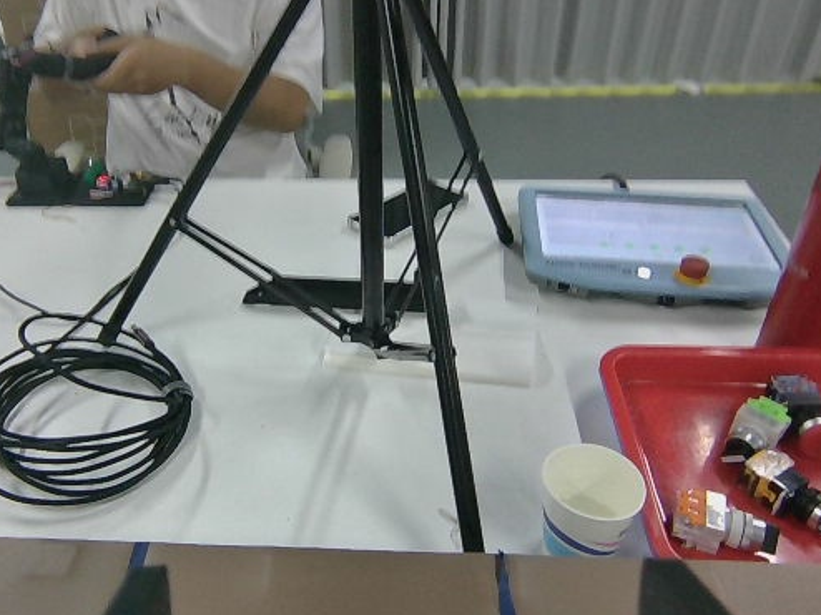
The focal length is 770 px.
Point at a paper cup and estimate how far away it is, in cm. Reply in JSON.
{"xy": [594, 504], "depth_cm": 53.8}
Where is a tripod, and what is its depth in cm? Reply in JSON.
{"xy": [374, 153], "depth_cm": 64.5}
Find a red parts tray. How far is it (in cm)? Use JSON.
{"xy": [715, 404], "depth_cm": 71.0}
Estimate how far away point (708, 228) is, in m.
0.914
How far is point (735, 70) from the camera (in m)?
3.231
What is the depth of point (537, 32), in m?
3.210
